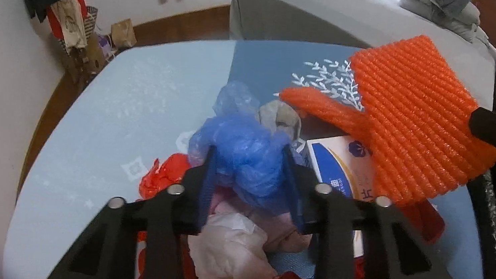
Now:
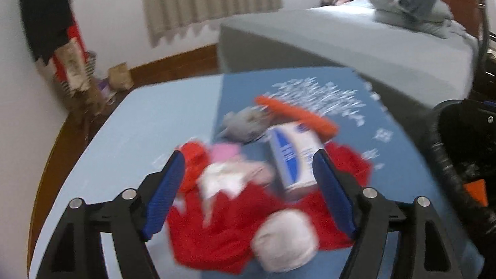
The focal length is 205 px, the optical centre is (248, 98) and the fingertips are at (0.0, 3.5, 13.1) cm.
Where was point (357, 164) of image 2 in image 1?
[426, 222]
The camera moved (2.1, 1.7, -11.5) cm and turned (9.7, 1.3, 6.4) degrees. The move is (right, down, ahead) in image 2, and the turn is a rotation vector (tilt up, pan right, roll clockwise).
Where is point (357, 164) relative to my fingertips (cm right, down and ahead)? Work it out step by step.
In image 1: (426, 222)
Lens distortion: too large to triangulate
Depth ≈ 18.9 cm
Right of the camera ≈ 11.6 cm
Down from the camera ≈ 7.1 cm
From the fingertips = (right, down, depth) − fingertips = (11.6, 7.1, 18.9) − (0.0, 3.5, 13.1) = (11.6, 3.6, 5.8) cm
Is that point where the fingertips would close? no
